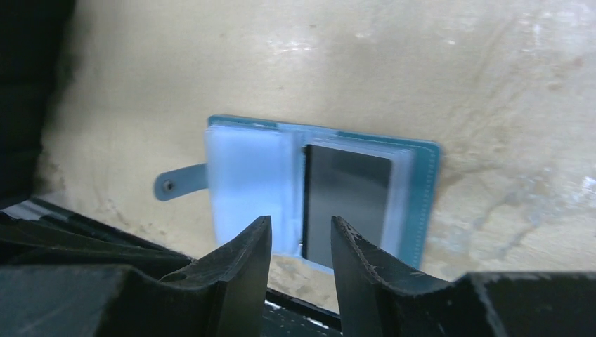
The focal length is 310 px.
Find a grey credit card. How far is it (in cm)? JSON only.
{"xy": [346, 175], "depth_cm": 18.3}
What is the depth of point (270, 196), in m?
0.214
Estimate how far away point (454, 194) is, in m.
0.167
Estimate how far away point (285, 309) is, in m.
0.263
